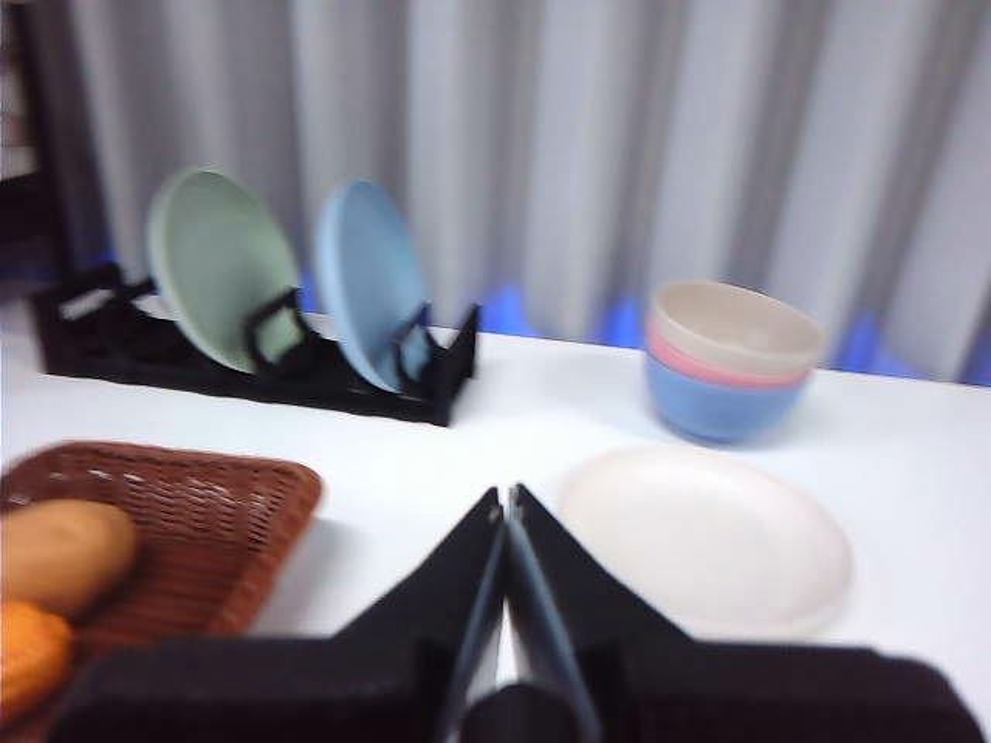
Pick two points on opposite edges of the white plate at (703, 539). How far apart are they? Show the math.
True size ≈ 19.8 cm
Edge pixels: (569, 474), (840, 609)
Apparent size = √((840 − 569)² + (609 − 474)²) = 303 px
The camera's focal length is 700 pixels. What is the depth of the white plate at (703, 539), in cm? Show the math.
Distance = focal length × true size / apparent size = 700 × 19.8 / 303 = 45.7 cm
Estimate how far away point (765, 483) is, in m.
0.538
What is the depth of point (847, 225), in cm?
72.1
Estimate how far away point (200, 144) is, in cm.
78.1
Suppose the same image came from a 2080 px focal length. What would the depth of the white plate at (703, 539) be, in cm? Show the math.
Distance = focal length × true size / apparent size = 2080 × 19.8 / 303 = 135.9 cm
